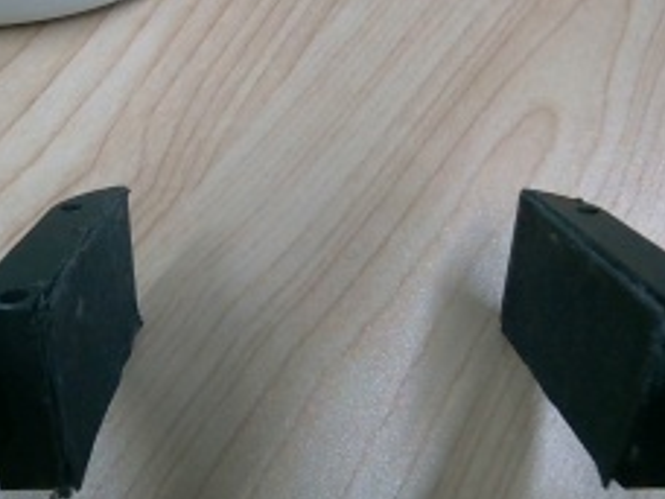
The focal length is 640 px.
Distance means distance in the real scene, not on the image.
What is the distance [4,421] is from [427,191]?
3.21 inches

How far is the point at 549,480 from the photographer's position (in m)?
0.099

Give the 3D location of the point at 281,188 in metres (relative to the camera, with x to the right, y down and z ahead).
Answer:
(-0.010, -0.011, 0.118)

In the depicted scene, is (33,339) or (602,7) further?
(602,7)

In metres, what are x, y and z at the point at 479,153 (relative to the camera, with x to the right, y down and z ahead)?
(0.028, -0.019, 0.125)

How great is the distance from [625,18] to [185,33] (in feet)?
0.315

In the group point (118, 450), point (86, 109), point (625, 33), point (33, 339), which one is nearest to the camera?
point (33, 339)

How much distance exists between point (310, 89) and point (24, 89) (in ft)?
0.189

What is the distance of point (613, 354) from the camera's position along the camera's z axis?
7.0 cm

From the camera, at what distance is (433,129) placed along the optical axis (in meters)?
0.127

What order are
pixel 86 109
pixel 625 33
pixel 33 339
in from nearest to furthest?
pixel 33 339, pixel 86 109, pixel 625 33

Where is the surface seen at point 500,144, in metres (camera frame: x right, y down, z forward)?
(0.032, -0.020, 0.126)

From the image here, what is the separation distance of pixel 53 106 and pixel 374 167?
0.211 feet

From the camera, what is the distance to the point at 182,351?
10.3cm

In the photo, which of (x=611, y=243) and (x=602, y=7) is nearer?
(x=611, y=243)

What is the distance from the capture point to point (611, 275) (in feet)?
0.232

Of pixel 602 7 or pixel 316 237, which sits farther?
pixel 602 7

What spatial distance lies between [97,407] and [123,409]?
0.020m

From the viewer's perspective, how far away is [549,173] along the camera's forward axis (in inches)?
4.89

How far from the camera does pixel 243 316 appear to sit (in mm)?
106

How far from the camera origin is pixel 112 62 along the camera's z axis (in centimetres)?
12.7

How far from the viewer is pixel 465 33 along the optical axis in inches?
5.45

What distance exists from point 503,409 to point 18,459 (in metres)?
0.072
